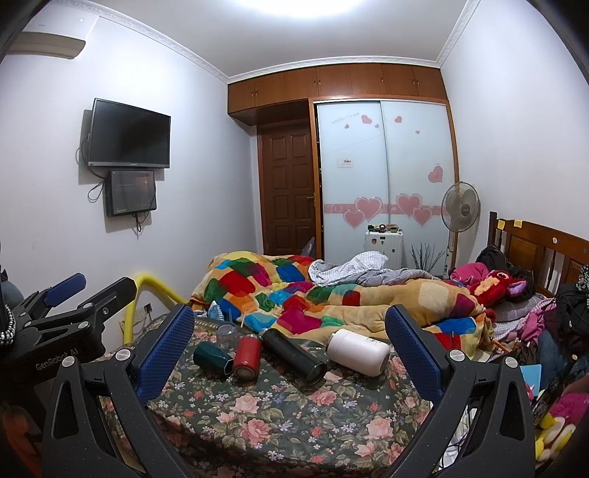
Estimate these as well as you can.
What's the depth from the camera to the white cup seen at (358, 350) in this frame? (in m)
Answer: Roughly 0.439 m
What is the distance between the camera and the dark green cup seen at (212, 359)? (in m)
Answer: Roughly 0.468 m
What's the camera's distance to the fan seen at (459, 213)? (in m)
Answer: Roughly 1.461 m
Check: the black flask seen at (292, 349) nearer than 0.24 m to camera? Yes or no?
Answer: No
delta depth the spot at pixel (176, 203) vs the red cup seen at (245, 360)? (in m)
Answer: Roughly 1.284 m
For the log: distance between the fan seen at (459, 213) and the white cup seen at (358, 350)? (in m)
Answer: Roughly 1.688 m
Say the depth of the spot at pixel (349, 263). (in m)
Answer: Roughly 1.277 m
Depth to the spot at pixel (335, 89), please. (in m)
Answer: Roughly 2.006 m
